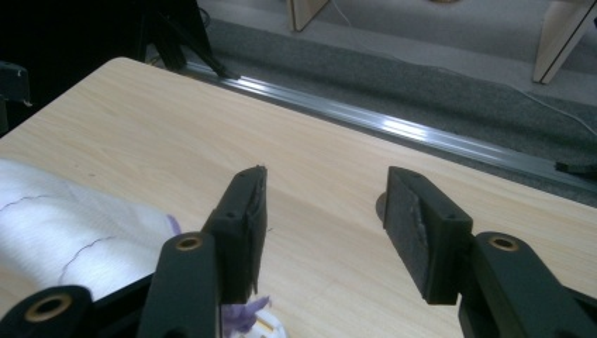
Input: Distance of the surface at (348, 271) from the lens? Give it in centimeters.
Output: about 29.3 centimeters
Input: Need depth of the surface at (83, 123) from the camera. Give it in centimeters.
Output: about 45.2 centimeters
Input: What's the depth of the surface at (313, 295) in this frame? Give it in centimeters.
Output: about 28.4 centimeters
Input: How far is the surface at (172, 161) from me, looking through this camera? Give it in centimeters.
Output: about 39.5 centimeters
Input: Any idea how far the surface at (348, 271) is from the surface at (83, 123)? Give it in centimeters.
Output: about 43.4 centimeters
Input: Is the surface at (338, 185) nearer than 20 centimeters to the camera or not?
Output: no
